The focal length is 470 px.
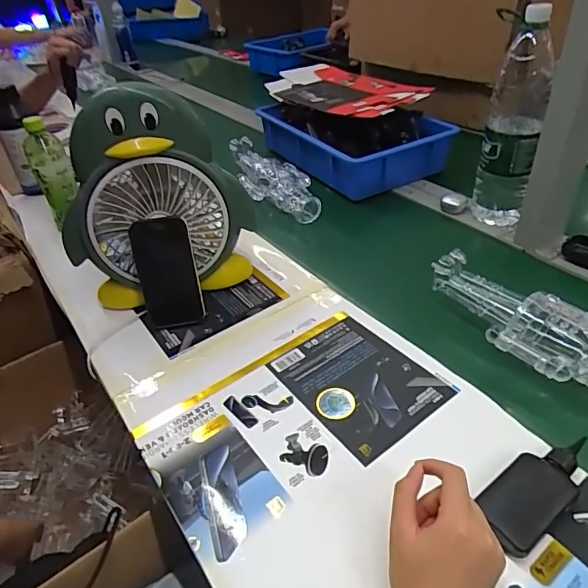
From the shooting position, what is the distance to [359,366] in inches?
22.64

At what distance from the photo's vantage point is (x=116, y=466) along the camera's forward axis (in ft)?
2.901

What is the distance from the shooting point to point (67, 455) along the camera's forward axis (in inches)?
33.28

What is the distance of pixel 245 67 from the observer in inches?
79.60

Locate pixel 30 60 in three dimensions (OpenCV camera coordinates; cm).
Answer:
(-130.1, -115.3, 231.4)

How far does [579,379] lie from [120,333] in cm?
57.3

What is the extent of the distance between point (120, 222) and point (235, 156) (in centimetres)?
48.1

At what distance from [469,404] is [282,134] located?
30.77 inches

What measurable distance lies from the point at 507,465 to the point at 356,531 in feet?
0.515

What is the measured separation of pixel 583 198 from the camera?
100.2 centimetres

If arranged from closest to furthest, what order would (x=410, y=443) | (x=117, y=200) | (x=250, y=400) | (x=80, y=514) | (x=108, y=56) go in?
(x=410, y=443) < (x=250, y=400) < (x=117, y=200) < (x=80, y=514) < (x=108, y=56)

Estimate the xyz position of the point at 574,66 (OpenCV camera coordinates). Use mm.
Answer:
(353, -287, 590)

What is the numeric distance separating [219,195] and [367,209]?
1.170 feet

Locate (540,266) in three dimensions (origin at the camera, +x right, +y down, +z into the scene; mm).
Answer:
(393, -44, 747)

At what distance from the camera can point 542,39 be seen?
2.170 ft

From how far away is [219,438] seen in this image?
51.0 centimetres

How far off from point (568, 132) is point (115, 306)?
2.275ft

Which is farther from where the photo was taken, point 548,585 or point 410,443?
point 410,443

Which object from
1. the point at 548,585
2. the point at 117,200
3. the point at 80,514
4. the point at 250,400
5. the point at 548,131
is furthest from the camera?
the point at 80,514

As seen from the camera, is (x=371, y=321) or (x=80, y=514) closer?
(x=371, y=321)

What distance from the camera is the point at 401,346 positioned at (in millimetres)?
596

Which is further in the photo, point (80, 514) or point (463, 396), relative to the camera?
point (80, 514)

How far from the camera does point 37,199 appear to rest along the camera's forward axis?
107.1cm
